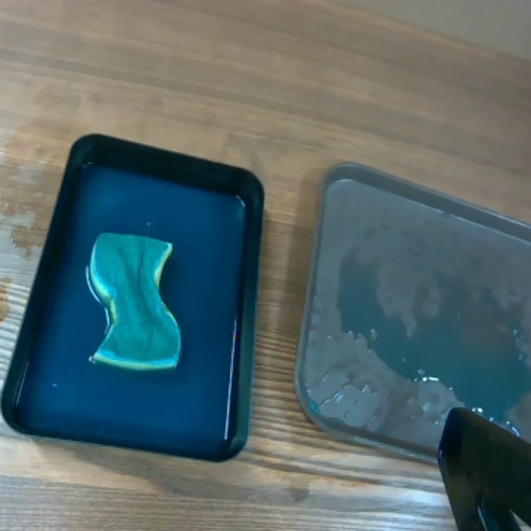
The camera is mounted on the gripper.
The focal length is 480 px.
[request] How far forward of the tool tip is the green sponge near x=140, y=345, along the tool axis?
[reply] About 24.3 centimeters
[request] do i go right to grab the green sponge near x=140, y=345? Write 1 for yes and 0 for no.
[reply] 0
